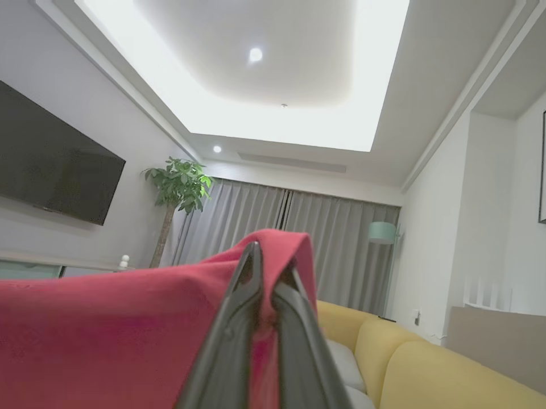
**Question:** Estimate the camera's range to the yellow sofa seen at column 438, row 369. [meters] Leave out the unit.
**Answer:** 0.891

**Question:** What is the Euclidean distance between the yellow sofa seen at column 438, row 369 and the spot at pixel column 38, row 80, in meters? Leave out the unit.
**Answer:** 3.007

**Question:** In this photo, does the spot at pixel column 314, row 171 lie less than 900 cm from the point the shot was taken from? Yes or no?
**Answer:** Yes.

